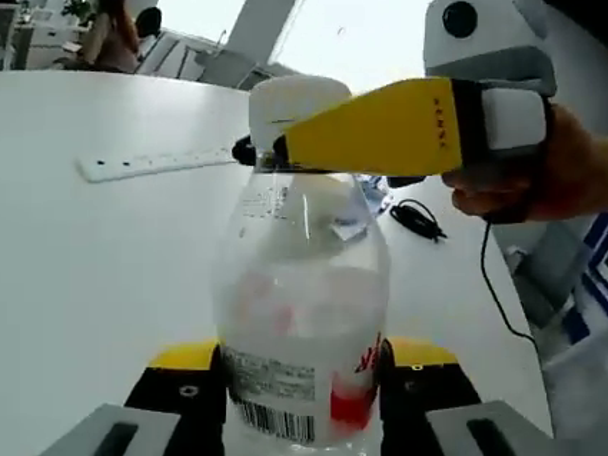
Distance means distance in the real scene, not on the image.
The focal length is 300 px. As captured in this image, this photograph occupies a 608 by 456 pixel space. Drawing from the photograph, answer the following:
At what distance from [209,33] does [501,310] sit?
3785 mm

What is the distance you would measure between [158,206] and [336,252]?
0.259 m

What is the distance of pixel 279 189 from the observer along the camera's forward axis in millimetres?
83

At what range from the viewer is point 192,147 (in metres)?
0.449

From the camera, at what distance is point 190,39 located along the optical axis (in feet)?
9.752

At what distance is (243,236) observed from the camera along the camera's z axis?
85 millimetres

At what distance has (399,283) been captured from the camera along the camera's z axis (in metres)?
0.359

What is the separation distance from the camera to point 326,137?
0.067m

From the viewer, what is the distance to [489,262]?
0.606 m

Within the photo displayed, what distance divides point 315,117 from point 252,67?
1.371m

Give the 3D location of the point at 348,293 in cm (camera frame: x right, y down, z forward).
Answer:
(1.2, 1.8, 8.0)

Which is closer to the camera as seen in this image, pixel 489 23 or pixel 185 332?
pixel 489 23

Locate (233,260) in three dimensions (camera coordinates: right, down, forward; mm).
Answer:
(-20, 10, 85)

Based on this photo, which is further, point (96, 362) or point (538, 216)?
point (538, 216)

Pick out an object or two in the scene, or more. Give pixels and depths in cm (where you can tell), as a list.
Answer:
- white cap (298, 100): 8.0 cm
- white power strip (145, 163): 34.0 cm
- clear water bottle (298, 353)
- black cable (417, 217)

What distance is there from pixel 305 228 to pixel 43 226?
0.239 metres

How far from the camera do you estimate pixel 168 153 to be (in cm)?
39.3

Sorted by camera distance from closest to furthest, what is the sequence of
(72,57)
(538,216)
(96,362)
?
(96,362) → (538,216) → (72,57)
